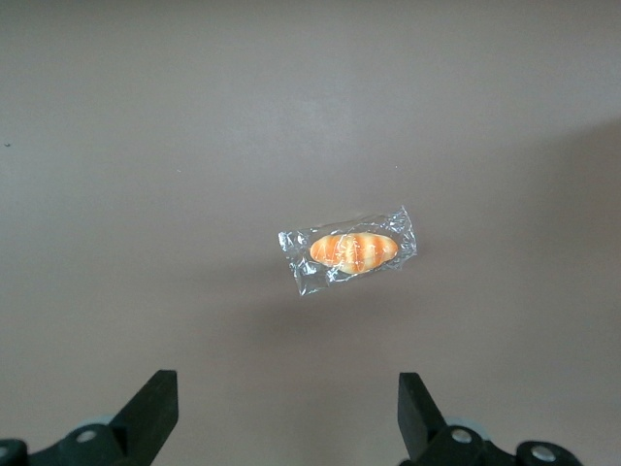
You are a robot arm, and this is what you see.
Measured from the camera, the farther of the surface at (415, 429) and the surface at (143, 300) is the surface at (143, 300).
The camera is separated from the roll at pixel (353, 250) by 55.8 cm.
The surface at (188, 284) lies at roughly 59.3 cm from the camera.
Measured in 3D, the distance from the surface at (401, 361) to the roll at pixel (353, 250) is 20.7 cm.
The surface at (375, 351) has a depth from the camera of 60.9 cm.
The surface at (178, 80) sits 54.8 cm from the camera.
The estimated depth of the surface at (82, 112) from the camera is 55.4 cm.
